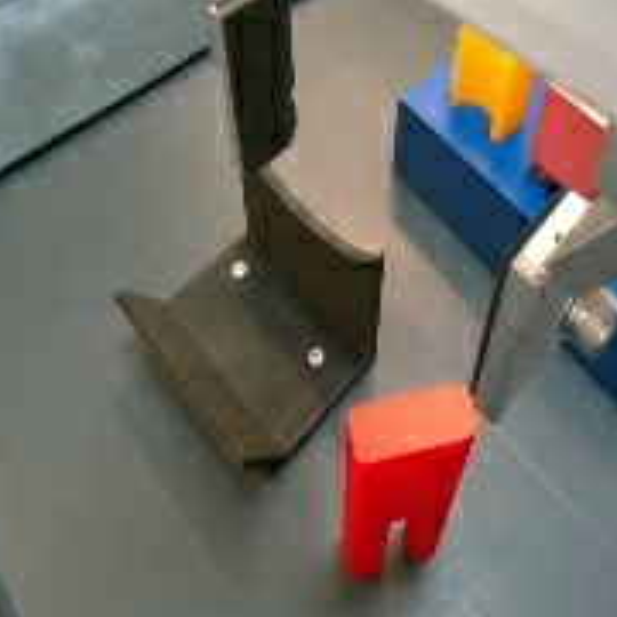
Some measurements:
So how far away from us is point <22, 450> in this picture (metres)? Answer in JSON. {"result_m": 0.319}
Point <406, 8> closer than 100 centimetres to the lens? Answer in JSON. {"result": true}
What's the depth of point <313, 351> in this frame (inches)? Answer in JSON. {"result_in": 13.0}
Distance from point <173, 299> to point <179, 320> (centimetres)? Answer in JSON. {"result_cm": 1.5}
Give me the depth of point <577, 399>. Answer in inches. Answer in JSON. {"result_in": 12.7}
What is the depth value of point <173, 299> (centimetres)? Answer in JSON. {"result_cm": 36.1}
